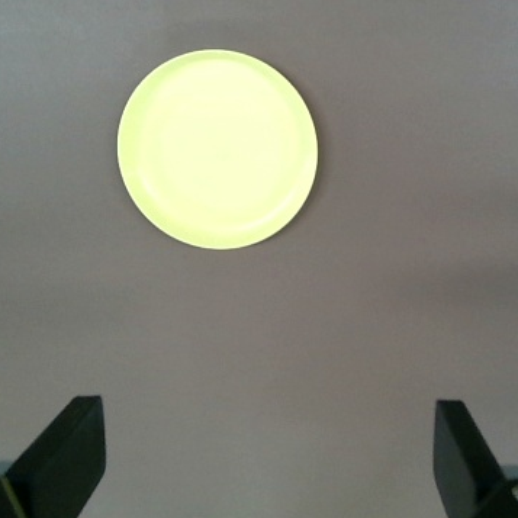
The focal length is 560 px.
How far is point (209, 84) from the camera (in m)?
0.514
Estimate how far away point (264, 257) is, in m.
0.556
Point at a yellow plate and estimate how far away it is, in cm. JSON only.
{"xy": [218, 169], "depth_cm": 53.1}
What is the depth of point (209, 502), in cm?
61.7
